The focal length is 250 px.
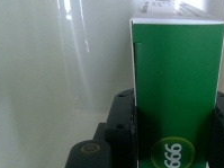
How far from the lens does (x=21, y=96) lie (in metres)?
0.17

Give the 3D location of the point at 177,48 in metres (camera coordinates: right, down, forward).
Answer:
(0.021, -0.012, 0.077)

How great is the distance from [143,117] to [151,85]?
0.041 ft

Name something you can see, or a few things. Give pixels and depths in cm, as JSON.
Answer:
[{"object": "green box", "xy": [177, 114], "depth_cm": 8.5}]

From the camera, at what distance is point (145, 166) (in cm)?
9.2

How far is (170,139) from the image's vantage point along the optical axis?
0.09 metres

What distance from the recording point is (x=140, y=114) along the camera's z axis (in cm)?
8.6

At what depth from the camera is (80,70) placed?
24.0cm

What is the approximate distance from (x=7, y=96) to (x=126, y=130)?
0.333 ft

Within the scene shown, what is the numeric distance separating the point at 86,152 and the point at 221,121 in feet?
0.15

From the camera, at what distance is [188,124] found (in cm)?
8.5

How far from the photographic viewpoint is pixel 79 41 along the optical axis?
23.3 centimetres

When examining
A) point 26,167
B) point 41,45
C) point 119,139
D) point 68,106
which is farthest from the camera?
point 68,106

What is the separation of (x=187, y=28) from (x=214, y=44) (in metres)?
0.01

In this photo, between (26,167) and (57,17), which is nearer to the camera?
(26,167)

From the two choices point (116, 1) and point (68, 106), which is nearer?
point (116, 1)

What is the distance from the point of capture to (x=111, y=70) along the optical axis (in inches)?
9.34

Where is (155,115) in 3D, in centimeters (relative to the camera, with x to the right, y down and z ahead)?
(1.6, 1.1, 8.6)
